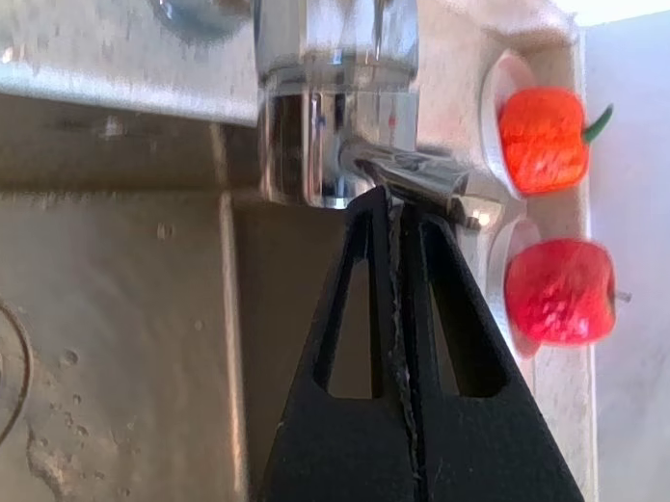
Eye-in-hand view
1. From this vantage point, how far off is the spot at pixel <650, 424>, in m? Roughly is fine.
0.48 m
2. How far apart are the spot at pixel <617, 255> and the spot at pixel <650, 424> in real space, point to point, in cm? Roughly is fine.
13 cm
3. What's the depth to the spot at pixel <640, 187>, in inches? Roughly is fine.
19 in
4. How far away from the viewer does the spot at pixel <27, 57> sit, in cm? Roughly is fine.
15 cm
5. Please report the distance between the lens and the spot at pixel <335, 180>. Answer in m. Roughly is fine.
0.16 m
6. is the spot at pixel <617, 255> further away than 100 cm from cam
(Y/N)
N
